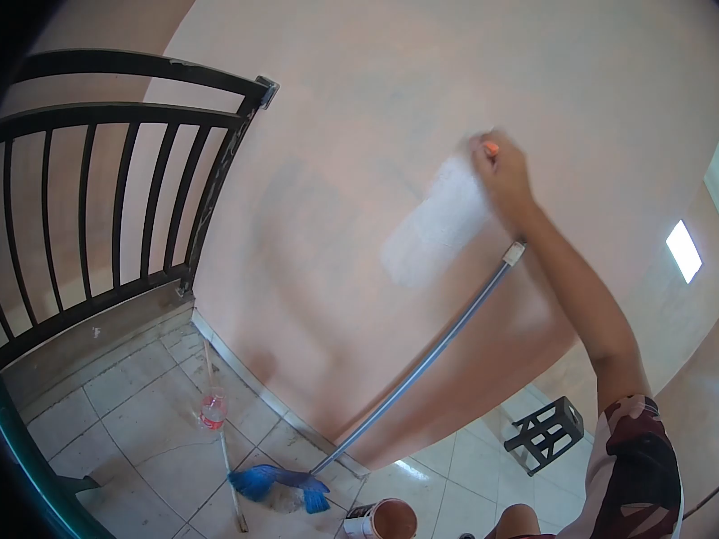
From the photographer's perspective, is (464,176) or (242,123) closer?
(464,176)

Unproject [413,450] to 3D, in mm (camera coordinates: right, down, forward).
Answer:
(153, 566, 718)

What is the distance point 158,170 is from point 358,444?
965 mm

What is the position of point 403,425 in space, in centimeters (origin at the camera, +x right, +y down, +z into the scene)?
(11.3, 43.5, 67.6)

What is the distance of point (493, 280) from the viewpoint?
46.8cm

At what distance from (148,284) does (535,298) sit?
1018mm

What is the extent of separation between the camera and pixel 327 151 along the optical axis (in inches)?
21.91

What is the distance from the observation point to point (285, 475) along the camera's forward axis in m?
0.650

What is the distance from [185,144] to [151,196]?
0.514ft

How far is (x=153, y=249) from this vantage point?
0.621 metres

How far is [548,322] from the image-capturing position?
452mm

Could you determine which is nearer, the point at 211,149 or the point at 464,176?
the point at 464,176

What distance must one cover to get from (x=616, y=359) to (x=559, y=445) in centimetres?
175.1

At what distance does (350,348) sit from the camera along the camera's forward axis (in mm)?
678

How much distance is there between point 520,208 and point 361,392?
0.601 metres

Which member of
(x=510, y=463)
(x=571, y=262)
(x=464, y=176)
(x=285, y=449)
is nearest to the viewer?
(x=571, y=262)

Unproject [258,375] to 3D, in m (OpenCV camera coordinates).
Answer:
(-0.358, 0.361, 0.864)

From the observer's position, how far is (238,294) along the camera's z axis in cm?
79.7

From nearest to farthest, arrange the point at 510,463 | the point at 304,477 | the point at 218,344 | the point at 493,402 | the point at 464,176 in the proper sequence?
the point at 464,176 → the point at 493,402 → the point at 304,477 → the point at 218,344 → the point at 510,463

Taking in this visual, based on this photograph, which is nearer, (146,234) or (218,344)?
(146,234)

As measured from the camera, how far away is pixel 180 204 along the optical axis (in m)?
0.636

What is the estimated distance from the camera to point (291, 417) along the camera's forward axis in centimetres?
85.7

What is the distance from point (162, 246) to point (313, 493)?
88.2cm
